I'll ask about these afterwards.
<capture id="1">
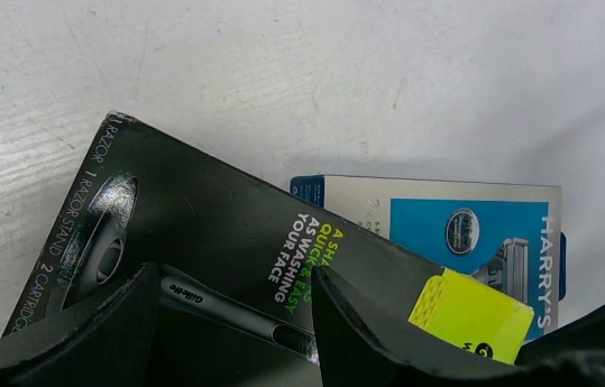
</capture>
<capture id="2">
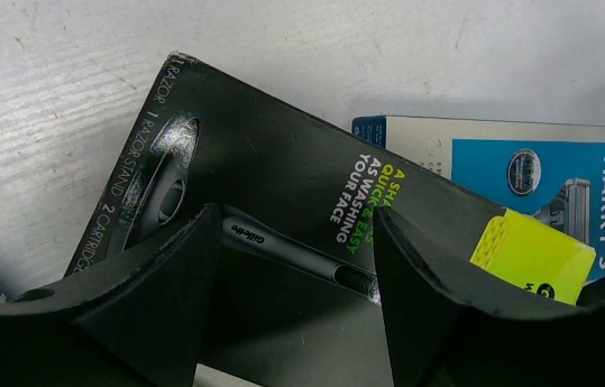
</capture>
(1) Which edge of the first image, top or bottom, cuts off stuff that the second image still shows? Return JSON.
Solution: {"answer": "bottom"}
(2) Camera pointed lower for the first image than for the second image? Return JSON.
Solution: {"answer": "no"}
